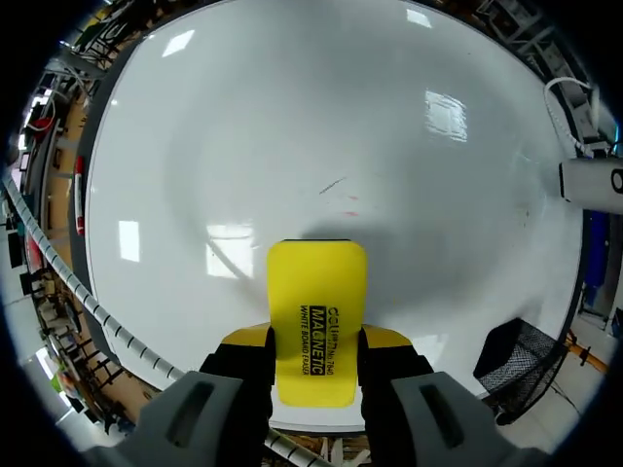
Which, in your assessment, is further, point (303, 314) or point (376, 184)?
point (376, 184)

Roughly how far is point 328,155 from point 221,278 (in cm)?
12.5

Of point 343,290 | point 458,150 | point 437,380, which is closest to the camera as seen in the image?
point 437,380

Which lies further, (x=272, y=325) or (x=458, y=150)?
(x=458, y=150)

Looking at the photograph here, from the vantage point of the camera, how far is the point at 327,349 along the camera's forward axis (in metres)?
0.09

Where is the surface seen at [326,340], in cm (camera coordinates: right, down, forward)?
(0.5, 4.9, 9.0)

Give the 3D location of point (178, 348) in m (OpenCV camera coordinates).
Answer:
(-0.146, 0.117, 0.157)

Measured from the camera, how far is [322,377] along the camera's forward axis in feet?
0.30

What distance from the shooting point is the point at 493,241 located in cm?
14.0

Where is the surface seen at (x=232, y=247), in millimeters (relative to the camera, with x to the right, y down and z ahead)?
(-64, 7, 146)

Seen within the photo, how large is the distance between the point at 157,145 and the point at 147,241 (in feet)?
0.31

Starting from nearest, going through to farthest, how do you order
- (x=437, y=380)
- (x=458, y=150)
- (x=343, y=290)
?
(x=437, y=380) → (x=343, y=290) → (x=458, y=150)

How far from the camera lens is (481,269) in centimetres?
14.2

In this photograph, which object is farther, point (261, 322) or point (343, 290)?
point (261, 322)

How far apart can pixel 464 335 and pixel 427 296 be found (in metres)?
0.08

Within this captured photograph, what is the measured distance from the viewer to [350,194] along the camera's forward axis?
141mm

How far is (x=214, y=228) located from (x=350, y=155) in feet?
0.38

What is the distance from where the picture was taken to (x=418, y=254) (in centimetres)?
14.3

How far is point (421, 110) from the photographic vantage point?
0.432 ft

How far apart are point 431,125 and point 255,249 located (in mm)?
175

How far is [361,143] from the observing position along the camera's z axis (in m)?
0.14

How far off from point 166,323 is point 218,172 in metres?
0.16

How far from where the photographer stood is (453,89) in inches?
5.00
